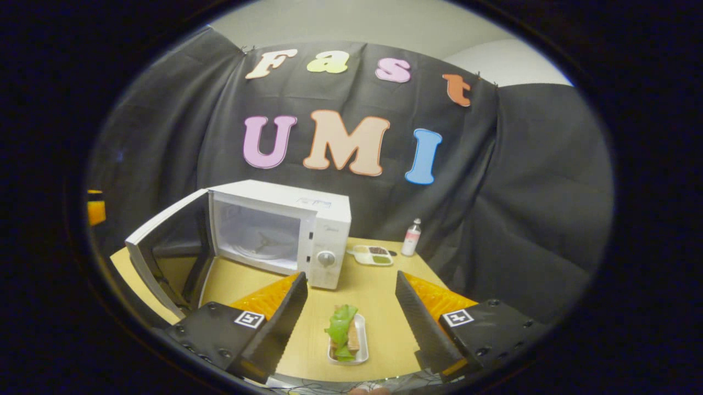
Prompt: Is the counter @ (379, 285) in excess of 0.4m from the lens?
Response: Yes.

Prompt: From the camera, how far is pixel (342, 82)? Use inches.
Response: 27.2in.

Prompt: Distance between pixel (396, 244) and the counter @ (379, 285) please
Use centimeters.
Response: 38.5cm.

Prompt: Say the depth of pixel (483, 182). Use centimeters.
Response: 85.1cm.

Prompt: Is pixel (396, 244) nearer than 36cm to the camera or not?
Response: No.

